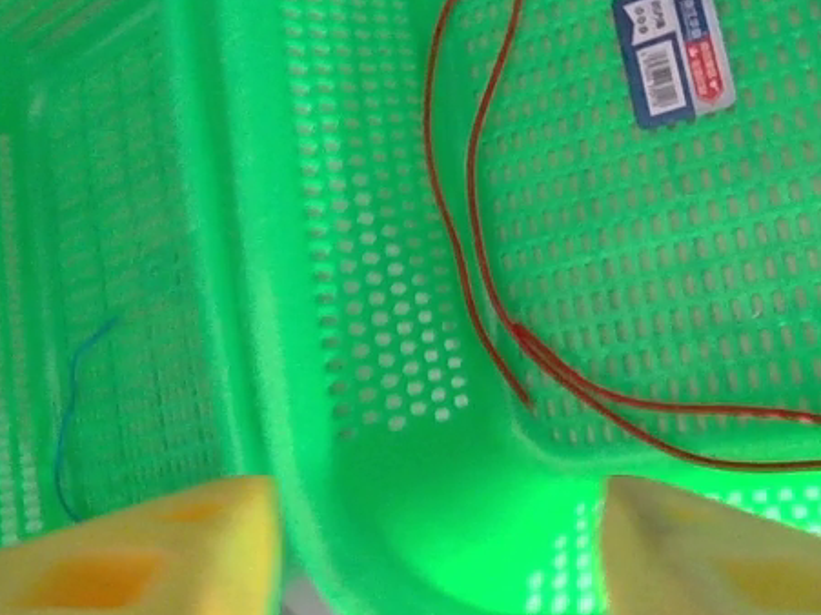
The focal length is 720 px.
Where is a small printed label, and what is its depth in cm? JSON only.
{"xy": [676, 60], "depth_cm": 25.7}
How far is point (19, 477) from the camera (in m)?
0.389
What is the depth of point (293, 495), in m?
0.208
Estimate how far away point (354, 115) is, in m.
0.265
